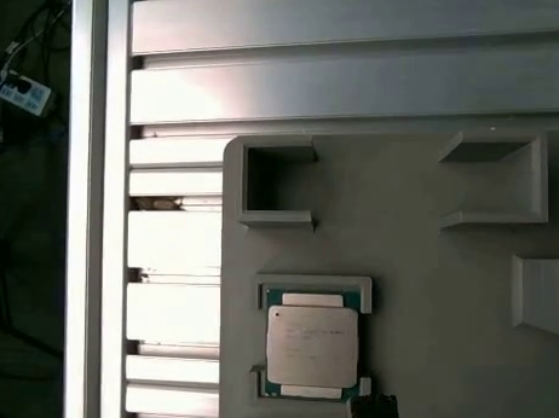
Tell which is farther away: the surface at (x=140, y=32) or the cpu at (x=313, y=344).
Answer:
Of the surface at (x=140, y=32) and the cpu at (x=313, y=344), the one sitting further away is the surface at (x=140, y=32).
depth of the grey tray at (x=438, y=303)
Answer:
The camera is separated from the grey tray at (x=438, y=303) by 22.4 cm.
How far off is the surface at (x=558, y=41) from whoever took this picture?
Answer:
The distance from the camera to the surface at (x=558, y=41) is 23.7 cm.
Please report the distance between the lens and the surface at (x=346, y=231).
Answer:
Looking through the camera, the surface at (x=346, y=231) is about 23.3 cm away.
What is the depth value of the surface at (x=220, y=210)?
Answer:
In this image, the depth of the surface at (x=220, y=210) is roughly 25.1 cm.
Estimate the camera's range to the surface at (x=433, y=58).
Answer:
The estimated depth of the surface at (x=433, y=58) from the camera is 24.5 cm.
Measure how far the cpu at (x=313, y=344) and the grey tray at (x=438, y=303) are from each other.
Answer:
The segment joining the cpu at (x=313, y=344) and the grey tray at (x=438, y=303) has a length of 6.0 cm.
